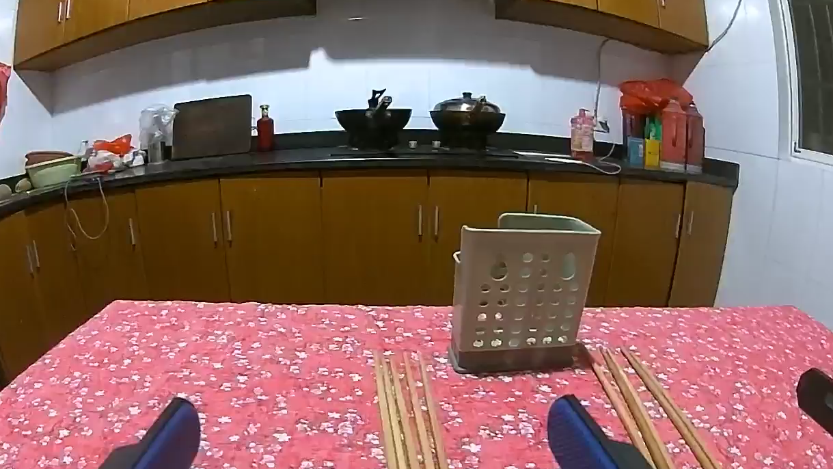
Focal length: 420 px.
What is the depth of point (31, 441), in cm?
25.4
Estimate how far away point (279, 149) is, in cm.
189.5
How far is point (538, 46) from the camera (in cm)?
175.6
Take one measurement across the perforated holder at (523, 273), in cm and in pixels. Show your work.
Real size ≈ 15.5 cm
Edges: (523, 370), (527, 214)
Apparent size = √((527 − 523)² + (370 − 214)²) = 156 px
